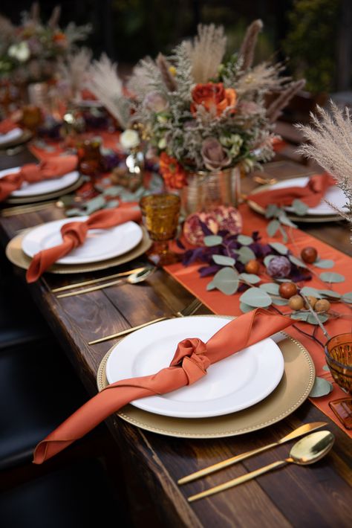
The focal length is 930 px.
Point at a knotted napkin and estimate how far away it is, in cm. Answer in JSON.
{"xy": [167, 377], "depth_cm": 133.6}
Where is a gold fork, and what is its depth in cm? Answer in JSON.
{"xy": [180, 313], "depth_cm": 164.9}
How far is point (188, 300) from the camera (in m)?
1.704
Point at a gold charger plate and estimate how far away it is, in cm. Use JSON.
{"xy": [239, 419], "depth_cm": 129.4}
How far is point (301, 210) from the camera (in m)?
2.059
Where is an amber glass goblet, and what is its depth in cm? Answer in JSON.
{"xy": [161, 224], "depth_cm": 184.5}
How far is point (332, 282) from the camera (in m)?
1.735
